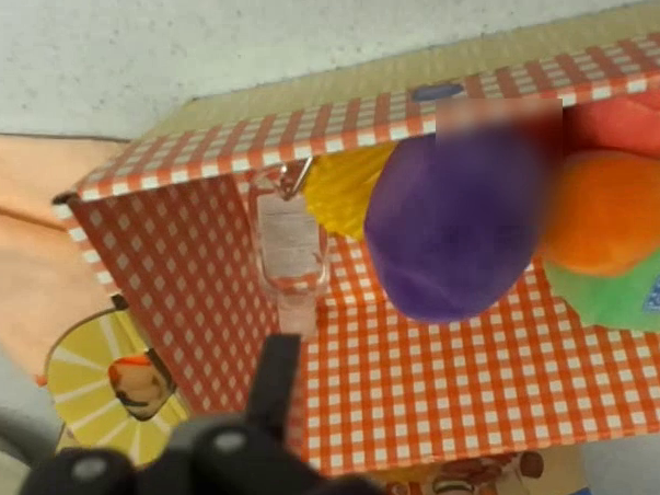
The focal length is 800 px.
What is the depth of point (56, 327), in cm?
42.1
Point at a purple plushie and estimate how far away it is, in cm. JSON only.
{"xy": [453, 223], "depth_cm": 27.1}
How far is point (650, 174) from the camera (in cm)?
29.7
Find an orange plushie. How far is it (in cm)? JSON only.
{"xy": [613, 204], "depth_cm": 29.2}
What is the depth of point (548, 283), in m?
0.412
